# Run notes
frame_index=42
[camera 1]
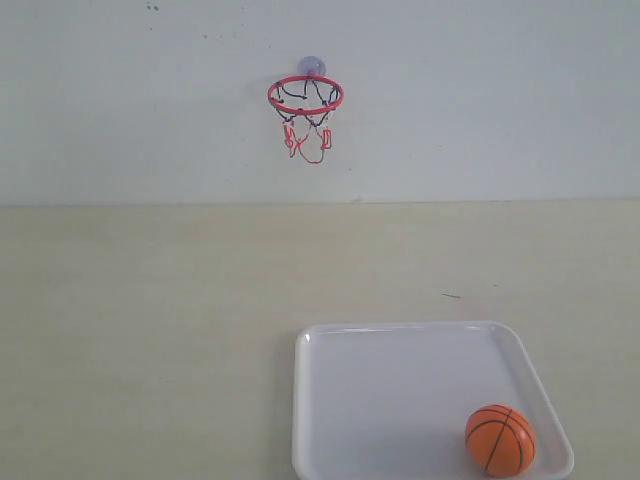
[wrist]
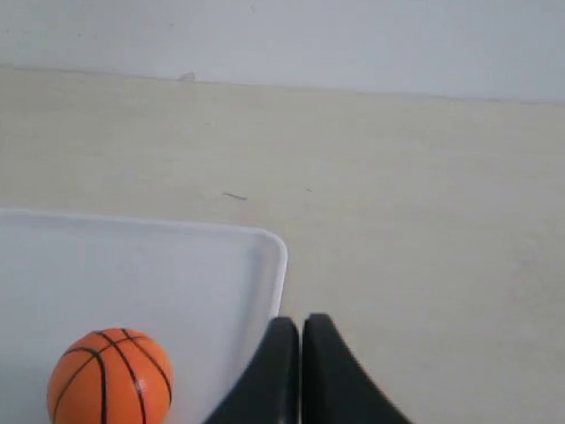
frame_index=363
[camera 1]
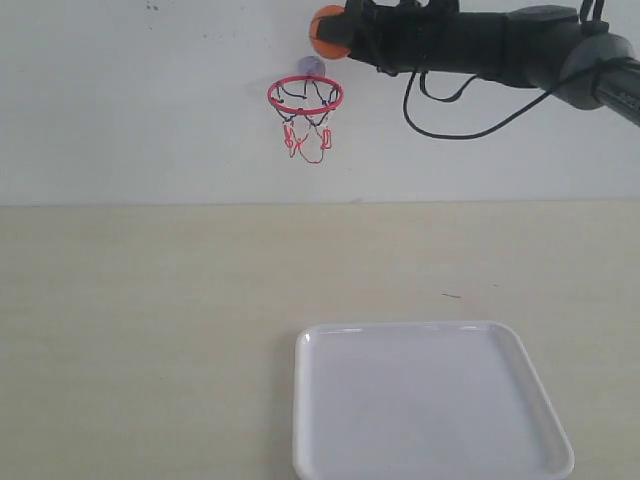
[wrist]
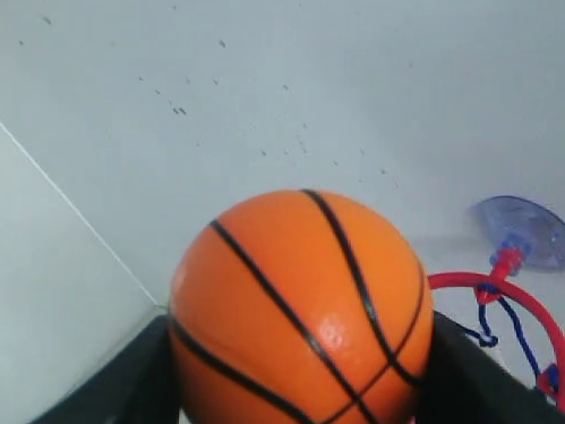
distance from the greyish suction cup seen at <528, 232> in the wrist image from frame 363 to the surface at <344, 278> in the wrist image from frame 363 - 14.5cm
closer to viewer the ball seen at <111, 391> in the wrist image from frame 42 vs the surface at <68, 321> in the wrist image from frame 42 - The ball seen at <111, 391> in the wrist image from frame 42
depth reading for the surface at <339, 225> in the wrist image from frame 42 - 44.7cm
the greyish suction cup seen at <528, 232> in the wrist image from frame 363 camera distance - 21.4cm
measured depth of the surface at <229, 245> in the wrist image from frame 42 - 42.4cm
